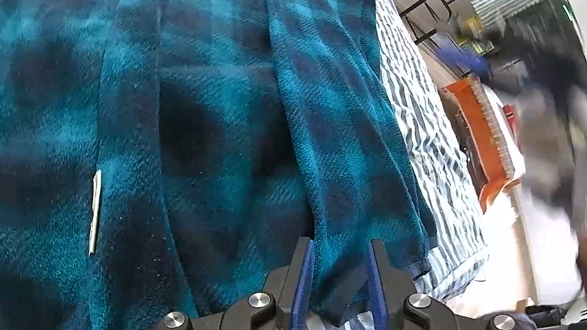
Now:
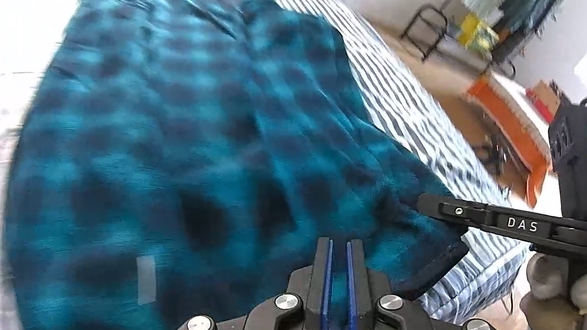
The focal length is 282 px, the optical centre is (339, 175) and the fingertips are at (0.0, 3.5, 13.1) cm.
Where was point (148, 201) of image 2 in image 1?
[124, 86]
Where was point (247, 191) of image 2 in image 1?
[249, 110]
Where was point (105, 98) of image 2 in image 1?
out of view
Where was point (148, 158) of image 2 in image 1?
[139, 32]
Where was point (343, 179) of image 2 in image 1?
[352, 123]
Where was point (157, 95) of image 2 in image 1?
out of view
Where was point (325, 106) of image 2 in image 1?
[344, 42]
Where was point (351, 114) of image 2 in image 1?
[366, 61]
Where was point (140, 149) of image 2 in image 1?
[132, 19]
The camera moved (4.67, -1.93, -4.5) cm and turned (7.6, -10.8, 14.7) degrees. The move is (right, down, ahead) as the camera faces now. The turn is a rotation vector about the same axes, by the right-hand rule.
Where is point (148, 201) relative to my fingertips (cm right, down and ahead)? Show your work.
Match in image 1: (124, 86)
Lens distortion: significant, but it mostly cancels in the depth
Without the rotation = (124, 86) rotated by (-7.6, 10.8, -14.7) degrees = (192, 176)
Parallax in x = 192 − 148 = 44 px
Pixels from centre = 192 − 339 = -147 px
Depth = (focal length × move right − pixels from centre × move ahead) / parallax = (282 × 4.67 − (-147) × (-4.5)) / 44 = (1316.94 − 661.5) / 44 = 655.44 / 44 = 14.9 cm
Right of the camera ≈ -12.1 cm
Down from the camera ≈ 1.7 cm
Offset = (right, down, depth) − fingertips = (-12.1, 1.7, 14.9) − (0.0, 3.5, 13.1) = (-12.1, -1.8, 1.8) cm
Would closing now pinch that exact spot? no
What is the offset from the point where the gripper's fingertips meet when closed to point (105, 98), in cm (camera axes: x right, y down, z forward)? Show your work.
Match in image 1: out of view, so can't triangulate
Estimated depth ≈ 18.1 cm
Right of the camera ≈ -21.0 cm
Down from the camera ≈ -6.9 cm
Offset = (right, down, depth) − fingertips = (-21.0, -6.9, 18.1) − (0.0, 3.5, 13.1) = (-21.0, -10.4, 5.0) cm
Would closing now pinch that exact spot? no
